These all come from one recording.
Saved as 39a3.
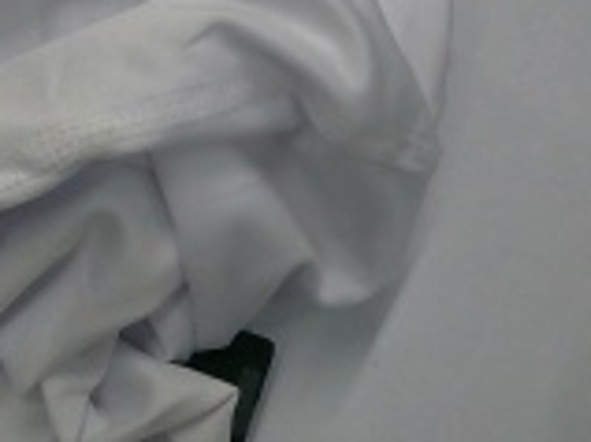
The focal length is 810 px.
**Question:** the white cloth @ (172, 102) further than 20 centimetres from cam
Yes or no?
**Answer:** no

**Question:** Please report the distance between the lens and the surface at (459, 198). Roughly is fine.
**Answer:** roughly 22 centimetres

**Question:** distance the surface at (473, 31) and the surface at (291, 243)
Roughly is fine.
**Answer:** roughly 12 centimetres

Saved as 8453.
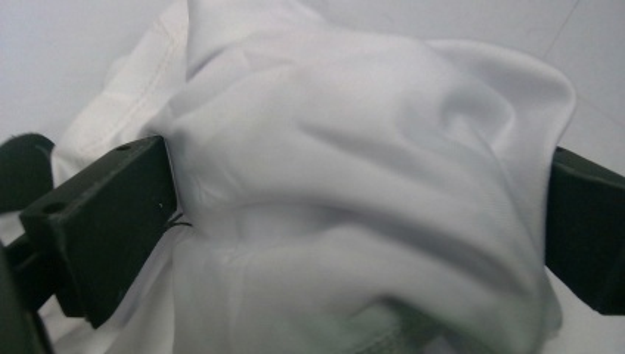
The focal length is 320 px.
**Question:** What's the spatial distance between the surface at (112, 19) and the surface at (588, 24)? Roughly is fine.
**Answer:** roughly 25 centimetres

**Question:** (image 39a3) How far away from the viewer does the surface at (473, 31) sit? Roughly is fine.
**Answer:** roughly 24 centimetres

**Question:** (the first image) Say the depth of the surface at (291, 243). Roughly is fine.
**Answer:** roughly 15 centimetres

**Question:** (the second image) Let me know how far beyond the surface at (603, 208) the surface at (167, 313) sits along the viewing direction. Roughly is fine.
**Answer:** roughly 3 centimetres

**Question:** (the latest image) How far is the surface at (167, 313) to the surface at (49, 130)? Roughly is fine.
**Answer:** roughly 10 centimetres

